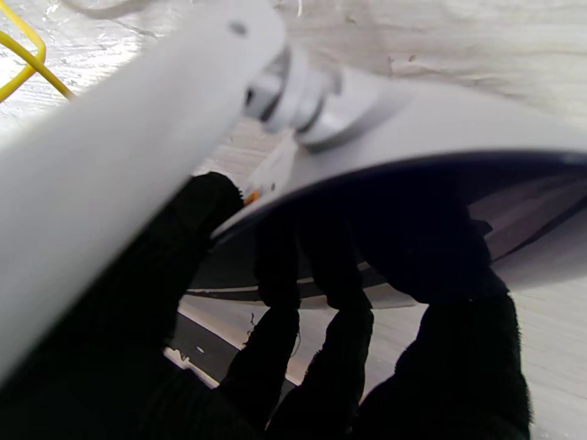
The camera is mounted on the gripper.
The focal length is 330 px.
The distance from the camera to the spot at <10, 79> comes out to 10 inches.
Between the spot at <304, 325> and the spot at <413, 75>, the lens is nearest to the spot at <413, 75>.
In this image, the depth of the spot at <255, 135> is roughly 7 inches.
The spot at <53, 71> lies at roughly 9 inches from the camera.
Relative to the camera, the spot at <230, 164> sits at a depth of 8 inches.
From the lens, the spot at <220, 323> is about 16 inches away.
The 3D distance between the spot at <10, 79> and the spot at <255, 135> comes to 9 inches.
